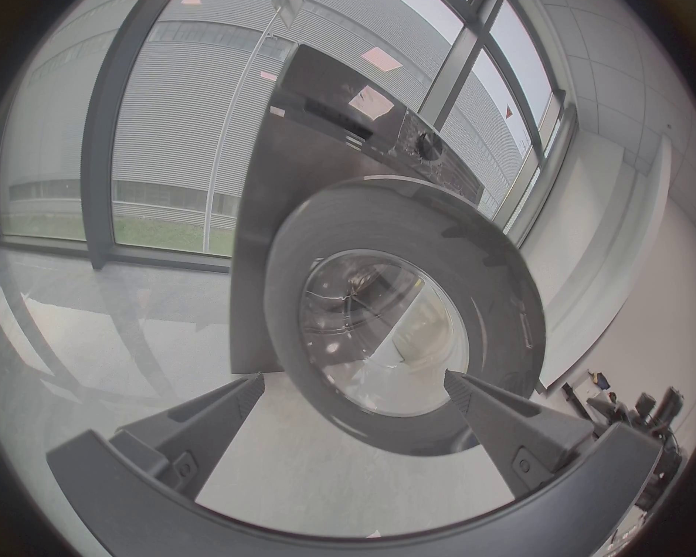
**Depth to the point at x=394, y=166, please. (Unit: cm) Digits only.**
32.6

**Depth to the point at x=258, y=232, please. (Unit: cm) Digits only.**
31.5

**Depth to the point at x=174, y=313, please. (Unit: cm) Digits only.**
60.2

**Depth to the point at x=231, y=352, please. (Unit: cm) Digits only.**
46.9

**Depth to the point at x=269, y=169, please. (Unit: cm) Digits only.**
26.0

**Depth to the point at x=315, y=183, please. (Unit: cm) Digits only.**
30.1

